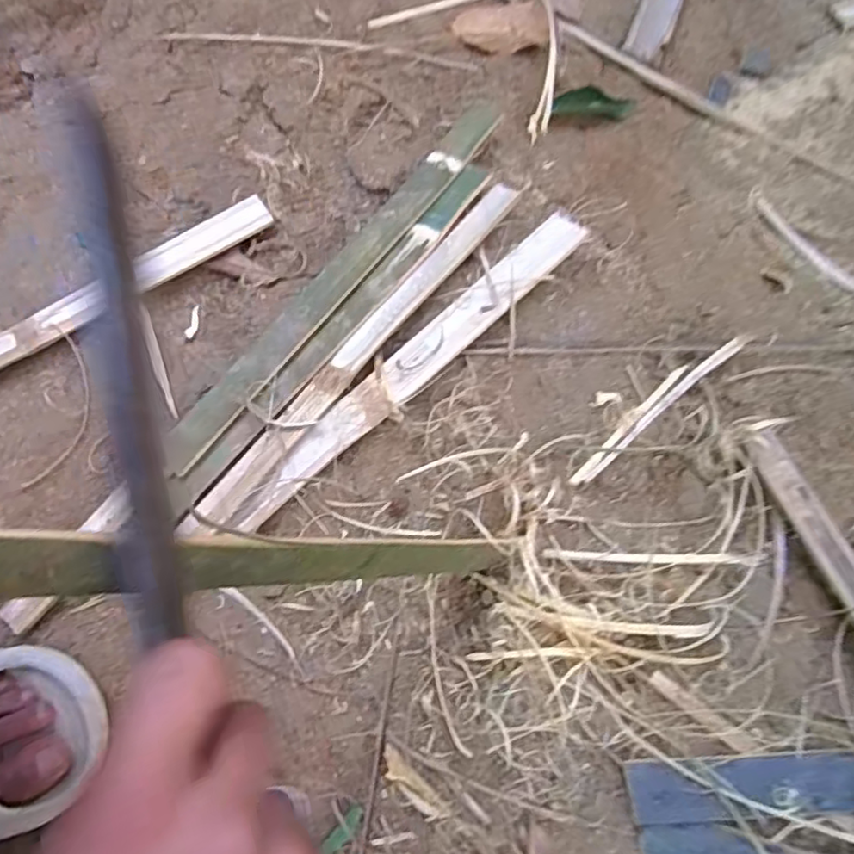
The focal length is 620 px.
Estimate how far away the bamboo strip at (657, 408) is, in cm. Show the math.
Edges: (569, 484), (739, 336)
True size ≈ 17.1 cm
Apparent size = √((739 - 569)² + (484 - 336)²) = 225 px
Depth = focal length × true size / apparent size = 620 × 17.1 / 225 = 47.1 cm
